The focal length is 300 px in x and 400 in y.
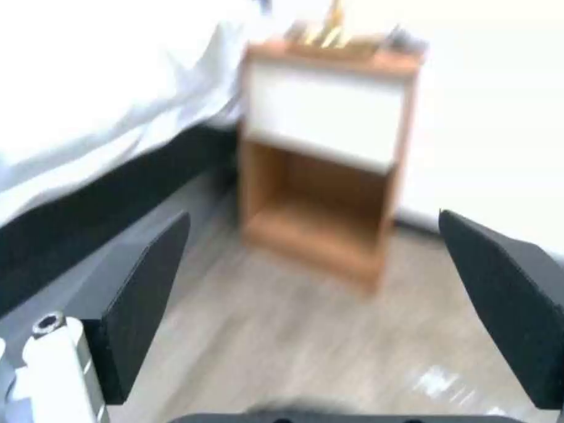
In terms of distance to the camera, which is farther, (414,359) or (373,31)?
(373,31)

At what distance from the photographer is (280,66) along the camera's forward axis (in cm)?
67.0

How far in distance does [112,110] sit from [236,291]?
44.2 cm

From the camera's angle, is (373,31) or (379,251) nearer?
(379,251)

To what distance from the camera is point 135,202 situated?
62.4 cm

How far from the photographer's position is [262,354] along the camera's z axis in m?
0.646

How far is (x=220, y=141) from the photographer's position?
847 mm

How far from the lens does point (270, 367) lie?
623 mm

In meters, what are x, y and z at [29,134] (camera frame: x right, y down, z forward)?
(-0.304, -0.069, 0.366)

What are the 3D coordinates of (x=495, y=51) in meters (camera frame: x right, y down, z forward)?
(0.556, -0.313, 0.775)

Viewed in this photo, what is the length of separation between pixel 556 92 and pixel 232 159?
0.872 meters

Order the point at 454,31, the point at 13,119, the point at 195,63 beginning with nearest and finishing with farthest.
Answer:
1. the point at 13,119
2. the point at 195,63
3. the point at 454,31

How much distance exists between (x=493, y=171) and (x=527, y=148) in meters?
0.089

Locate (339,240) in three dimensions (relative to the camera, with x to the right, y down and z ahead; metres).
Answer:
(0.162, 0.061, 0.850)

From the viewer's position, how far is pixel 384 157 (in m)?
0.645

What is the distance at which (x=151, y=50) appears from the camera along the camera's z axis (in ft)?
1.615

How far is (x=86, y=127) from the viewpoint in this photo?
1.404ft

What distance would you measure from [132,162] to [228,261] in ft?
1.179

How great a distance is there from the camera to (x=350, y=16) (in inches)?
35.06

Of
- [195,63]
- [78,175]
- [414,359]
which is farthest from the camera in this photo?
[414,359]

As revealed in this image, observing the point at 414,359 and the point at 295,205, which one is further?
the point at 295,205

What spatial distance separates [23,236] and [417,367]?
0.729m

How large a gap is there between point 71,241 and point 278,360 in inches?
16.48
